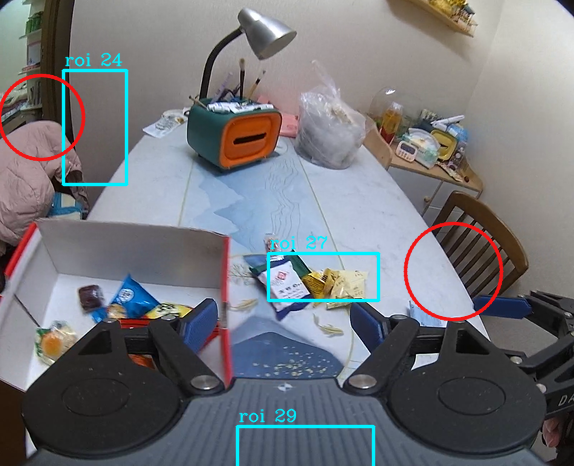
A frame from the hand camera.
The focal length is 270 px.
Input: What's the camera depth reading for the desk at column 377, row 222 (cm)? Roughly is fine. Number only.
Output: 59
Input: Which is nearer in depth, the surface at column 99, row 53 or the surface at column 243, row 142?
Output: surface at column 243, row 142
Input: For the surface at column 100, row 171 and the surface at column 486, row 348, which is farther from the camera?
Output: surface at column 100, row 171
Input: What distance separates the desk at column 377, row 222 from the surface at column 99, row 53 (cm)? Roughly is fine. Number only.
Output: 114
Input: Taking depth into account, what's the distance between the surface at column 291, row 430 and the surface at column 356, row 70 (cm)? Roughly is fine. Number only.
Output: 114
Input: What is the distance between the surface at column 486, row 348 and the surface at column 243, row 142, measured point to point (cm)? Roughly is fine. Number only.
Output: 59
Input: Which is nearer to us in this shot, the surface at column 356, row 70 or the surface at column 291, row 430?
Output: surface at column 291, row 430
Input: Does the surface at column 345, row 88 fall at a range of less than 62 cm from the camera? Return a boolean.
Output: False
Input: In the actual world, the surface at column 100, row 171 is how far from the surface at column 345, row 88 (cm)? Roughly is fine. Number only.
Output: 115
